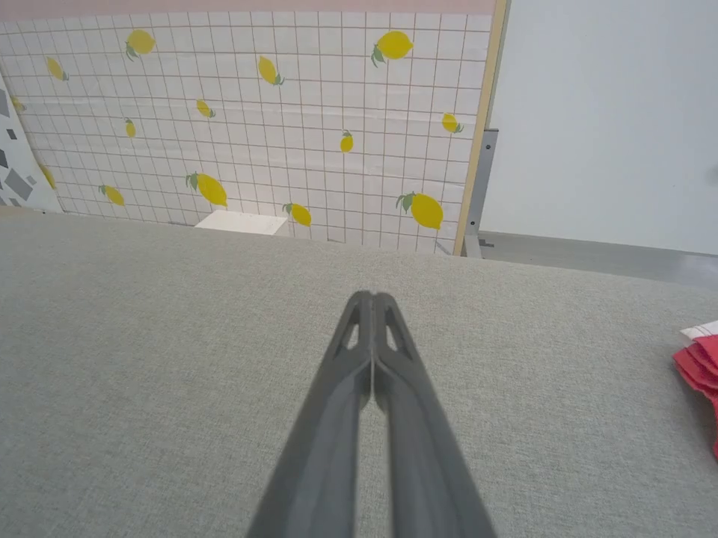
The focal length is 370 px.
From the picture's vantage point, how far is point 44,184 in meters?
1.154

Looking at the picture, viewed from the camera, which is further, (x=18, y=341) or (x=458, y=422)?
(x=18, y=341)

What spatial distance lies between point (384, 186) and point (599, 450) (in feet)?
2.491

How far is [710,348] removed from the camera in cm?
26.1

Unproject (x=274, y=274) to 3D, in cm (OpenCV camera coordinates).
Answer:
(-8.8, 0.6, 39.3)

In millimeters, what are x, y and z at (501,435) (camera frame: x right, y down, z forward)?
(92, 107, 237)

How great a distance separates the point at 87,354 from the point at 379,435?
0.238 meters

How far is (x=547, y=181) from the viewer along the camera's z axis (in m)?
1.000

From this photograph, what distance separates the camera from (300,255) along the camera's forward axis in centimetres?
43.6

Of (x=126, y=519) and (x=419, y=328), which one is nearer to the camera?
(x=126, y=519)

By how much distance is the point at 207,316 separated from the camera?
0.332m

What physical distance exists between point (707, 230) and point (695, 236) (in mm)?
30

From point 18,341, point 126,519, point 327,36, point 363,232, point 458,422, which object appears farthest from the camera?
point 363,232

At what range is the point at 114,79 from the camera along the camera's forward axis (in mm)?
912

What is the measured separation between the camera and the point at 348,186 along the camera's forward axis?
93.4cm

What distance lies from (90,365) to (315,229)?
0.763 metres

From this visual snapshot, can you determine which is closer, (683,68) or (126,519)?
(126,519)

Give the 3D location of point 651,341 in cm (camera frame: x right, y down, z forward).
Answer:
(25.4, 6.3, 31.5)

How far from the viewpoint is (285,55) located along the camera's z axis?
80.2 centimetres

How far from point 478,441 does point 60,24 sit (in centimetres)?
123.5

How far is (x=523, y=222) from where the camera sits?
1.076m

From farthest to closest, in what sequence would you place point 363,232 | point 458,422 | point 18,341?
point 363,232
point 18,341
point 458,422

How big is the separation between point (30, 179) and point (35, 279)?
1096mm
